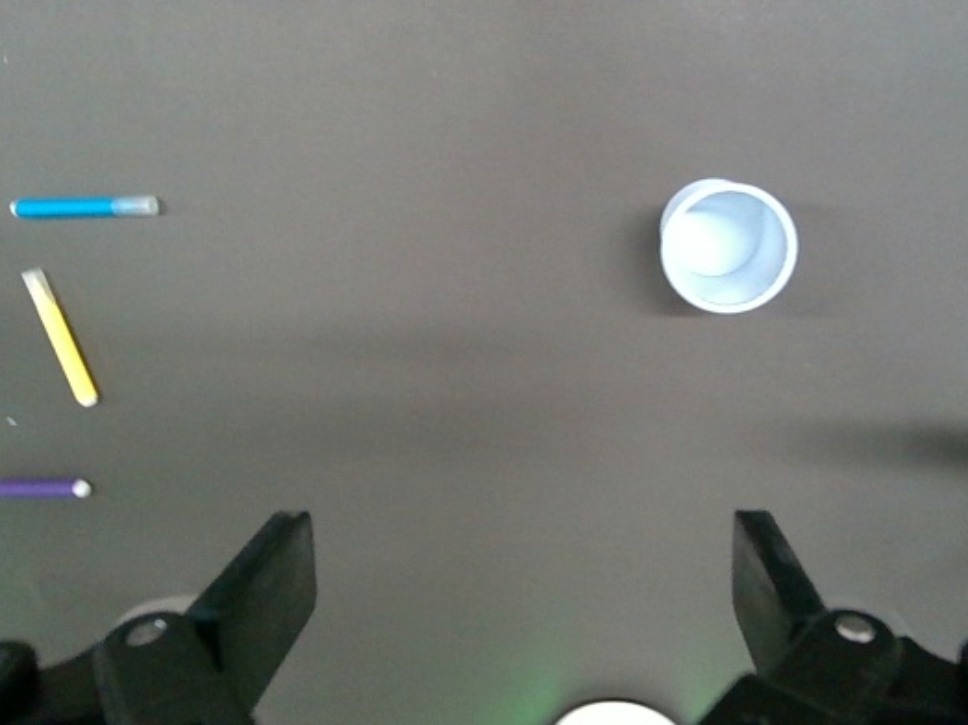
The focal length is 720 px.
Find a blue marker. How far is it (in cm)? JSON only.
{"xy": [82, 208], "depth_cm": 62.2}
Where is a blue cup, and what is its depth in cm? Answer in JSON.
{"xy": [728, 246], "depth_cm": 56.4}
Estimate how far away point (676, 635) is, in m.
0.663
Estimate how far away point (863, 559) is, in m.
0.631
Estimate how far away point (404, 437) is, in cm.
64.6
